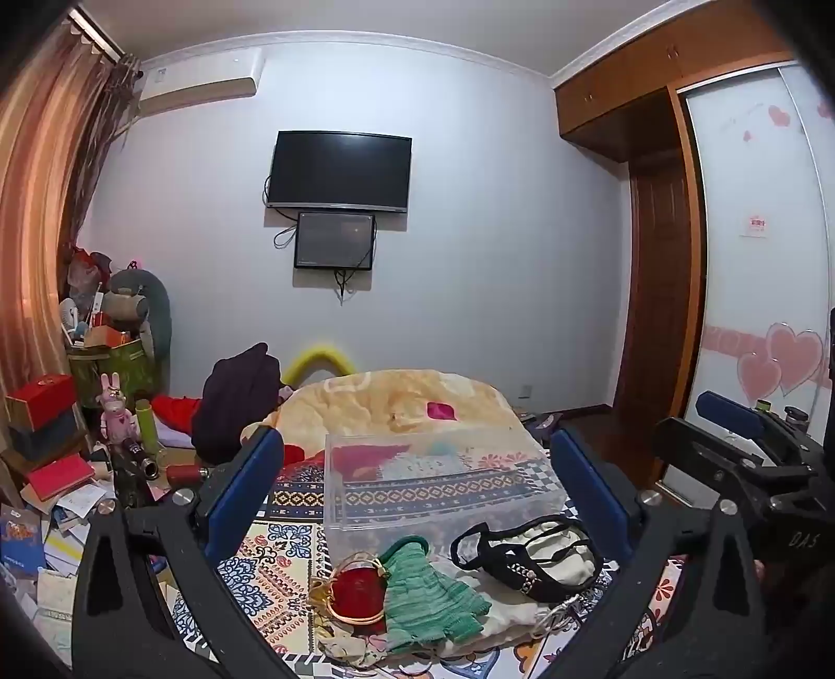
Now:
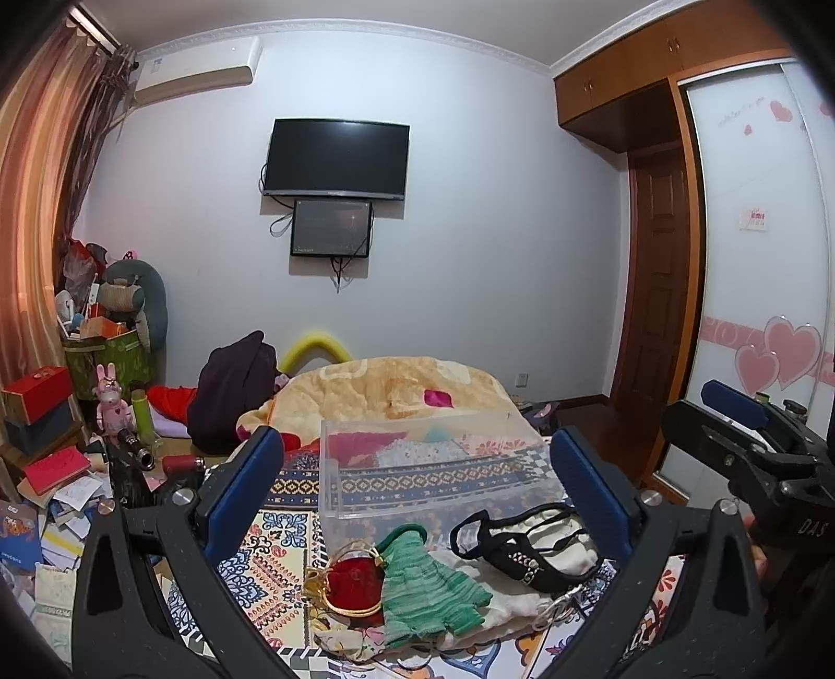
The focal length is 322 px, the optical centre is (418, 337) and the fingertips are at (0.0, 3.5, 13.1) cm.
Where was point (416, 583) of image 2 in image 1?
[418, 592]
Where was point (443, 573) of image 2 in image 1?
[444, 583]
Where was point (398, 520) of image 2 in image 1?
[400, 532]
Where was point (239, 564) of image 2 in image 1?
[245, 573]
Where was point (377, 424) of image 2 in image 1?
[380, 437]
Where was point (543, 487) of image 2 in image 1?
[543, 500]
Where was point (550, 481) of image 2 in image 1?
[551, 494]
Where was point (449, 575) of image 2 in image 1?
[450, 585]
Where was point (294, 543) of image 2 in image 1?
[299, 554]
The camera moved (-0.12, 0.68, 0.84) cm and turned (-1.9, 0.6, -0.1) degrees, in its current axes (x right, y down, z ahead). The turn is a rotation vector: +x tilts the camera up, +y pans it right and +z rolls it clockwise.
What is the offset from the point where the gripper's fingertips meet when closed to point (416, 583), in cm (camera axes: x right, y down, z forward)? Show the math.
Match in image 1: (418, 592)
Lens distortion: too large to triangulate
Depth ≈ 18.8 cm
Right of the camera ≈ -0.1 cm
Down from the camera ≈ 18.3 cm
Offset = (right, down, depth) − fingertips = (-0.1, 18.3, 18.8) − (0.0, 3.5, 13.1) = (-0.1, 14.8, 5.7) cm
If I closed now, would that point be between the fingertips? no
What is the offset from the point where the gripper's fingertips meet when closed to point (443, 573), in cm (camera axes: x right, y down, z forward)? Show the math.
Match in image 1: (444, 583)
Lens distortion: too large to triangulate
Depth ≈ 19.3 cm
Right of the camera ≈ 1.9 cm
Down from the camera ≈ 17.7 cm
Offset = (right, down, depth) − fingertips = (1.9, 17.7, 19.3) − (0.0, 3.5, 13.1) = (1.9, 14.2, 6.2) cm
If I closed now, would that point be between the fingertips? no
